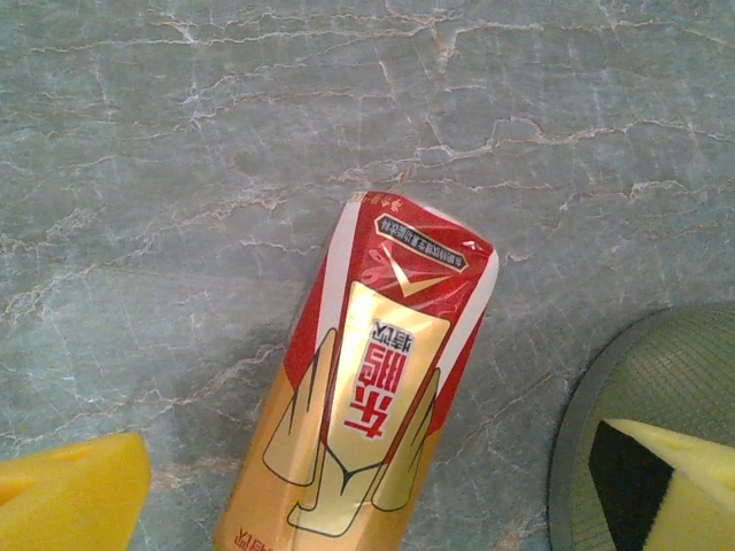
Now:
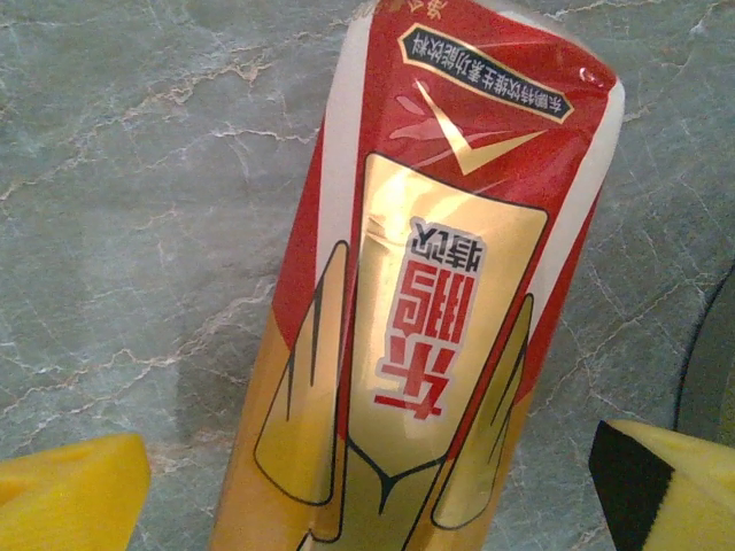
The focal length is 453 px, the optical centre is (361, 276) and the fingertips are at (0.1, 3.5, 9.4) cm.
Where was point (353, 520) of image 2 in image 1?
[324, 497]
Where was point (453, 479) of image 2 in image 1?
[385, 477]
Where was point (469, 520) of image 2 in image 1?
[394, 509]
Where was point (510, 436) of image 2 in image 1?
[424, 459]
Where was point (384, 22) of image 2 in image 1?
[367, 209]
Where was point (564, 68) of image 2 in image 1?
[463, 242]
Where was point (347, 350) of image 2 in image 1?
[330, 392]
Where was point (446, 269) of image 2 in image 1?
[390, 349]
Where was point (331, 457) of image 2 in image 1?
[315, 456]
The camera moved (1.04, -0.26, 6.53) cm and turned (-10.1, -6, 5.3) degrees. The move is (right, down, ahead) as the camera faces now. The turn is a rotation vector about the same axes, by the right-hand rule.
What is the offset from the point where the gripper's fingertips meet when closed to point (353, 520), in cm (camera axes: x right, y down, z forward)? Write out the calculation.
In image 1: (324, 497)
Lens distortion: small
Corrected for the turn = (324, 497) rotated by (10.1, 6, -5.3) degrees = (388, 405)
Disparity in y = 405 − 520 = -115 px
Pixels from centre = 405 − 276 = 129 px
Depth = (focal length × move down − pixels from centre × move ahead) / disparity = (453 × (-0.26) − 129 × 6.53) / (-115) = (-117.78 − 842.37) / (-115) = -960.15 / (-115) = 8.3 cm
Right of the camera = (x − centre x) × depth / focal length = (353 − 361) × 8.3 / 453 = -0.1 cm
Down from the camera = (y − centre y) × depth / focal length = (520 − 276) × 8.3 / 453 = 4.5 cm
Offset = (right, down, depth) − fingertips = (-0.1, 4.5, 8.3) − (0.1, 3.5, 9.4) = (-0.2, 1.0, -1.1) cm
If I closed now, would that point be between the fingertips? yes
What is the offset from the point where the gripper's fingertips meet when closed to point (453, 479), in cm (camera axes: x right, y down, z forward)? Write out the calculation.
In image 1: (385, 477)
Lens distortion: small
Corrected for the turn = (385, 477) rotated by (10.1, 6, -5.3) degrees = (444, 384)
Disparity in y = 384 − 479 = -95 px
Pixels from centre = 384 − 276 = 108 px
Depth = (focal length × move down − pixels from centre × move ahead) / disparity = (453 × (-0.26) − 108 × 6.53) / (-95) = (-117.78 − 705.24) / (-95) = -823.02 / (-95) = 8.7 cm
Right of the camera = (x − centre x) × depth / focal length = (453 − 361) × 8.7 / 453 = 1.8 cm
Down from the camera = (y − centre y) × depth / focal length = (479 − 276) × 8.7 / 453 = 3.9 cm
Offset = (right, down, depth) − fingertips = (1.8, 3.9, 8.7) − (0.1, 3.5, 9.4) = (1.7, 0.4, -0.7) cm
If I closed now, would that point be between the fingertips? yes
